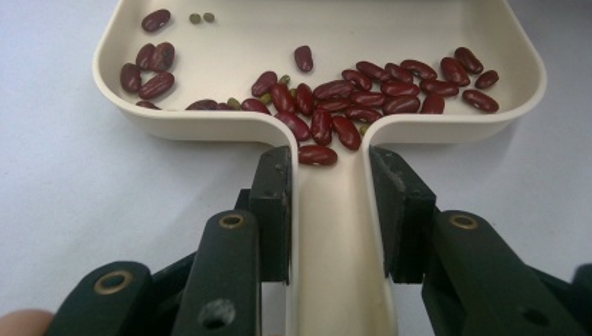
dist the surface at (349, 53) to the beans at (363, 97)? 3.1 centimeters
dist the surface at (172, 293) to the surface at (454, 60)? 13.3 centimeters
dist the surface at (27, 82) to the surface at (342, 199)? 14.8 centimeters
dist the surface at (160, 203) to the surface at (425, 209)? 9.6 centimeters
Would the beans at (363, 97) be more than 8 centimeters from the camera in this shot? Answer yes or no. Yes
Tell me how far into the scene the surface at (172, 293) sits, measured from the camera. 6.3 centimeters
